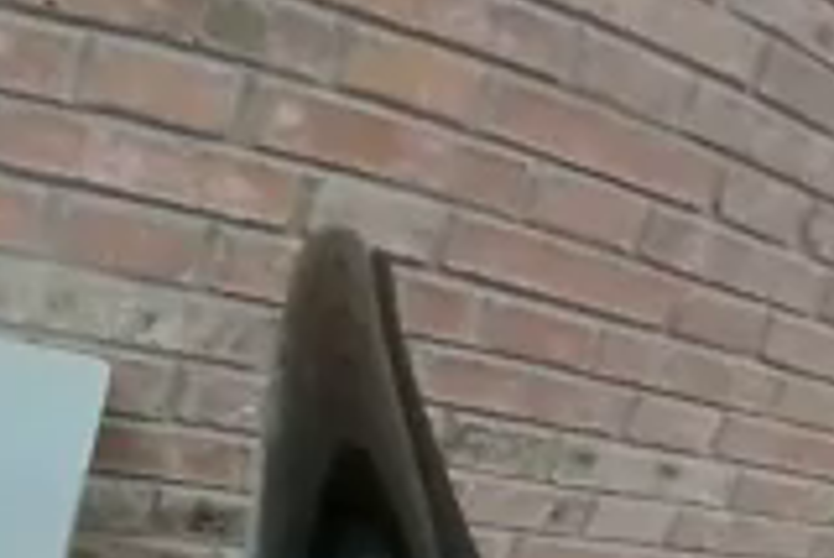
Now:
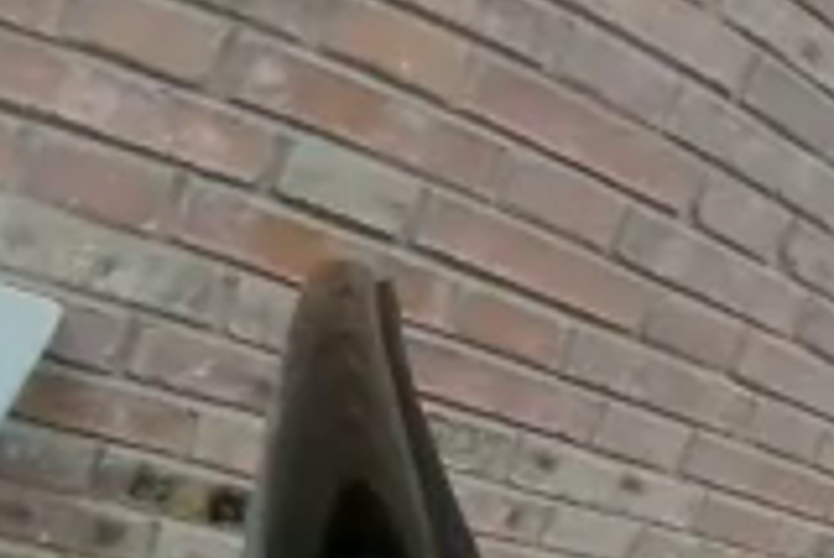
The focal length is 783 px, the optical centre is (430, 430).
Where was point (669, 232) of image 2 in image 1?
[692, 227]
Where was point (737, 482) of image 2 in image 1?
[769, 457]
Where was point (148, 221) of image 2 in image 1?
[185, 273]
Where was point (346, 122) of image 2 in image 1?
[368, 156]
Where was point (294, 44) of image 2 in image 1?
[310, 84]
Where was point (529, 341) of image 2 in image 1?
[560, 347]
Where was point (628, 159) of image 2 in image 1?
[647, 161]
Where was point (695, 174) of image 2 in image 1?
[714, 169]
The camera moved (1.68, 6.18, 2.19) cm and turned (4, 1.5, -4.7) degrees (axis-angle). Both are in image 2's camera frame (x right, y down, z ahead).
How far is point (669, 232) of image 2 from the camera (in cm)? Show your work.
Match in image 1: (692, 227)
Lens distortion: too large to triangulate
Depth ~ 68.8 cm
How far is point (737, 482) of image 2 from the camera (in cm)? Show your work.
Match in image 1: (769, 457)
Lens distortion: too large to triangulate
Depth ~ 83.0 cm
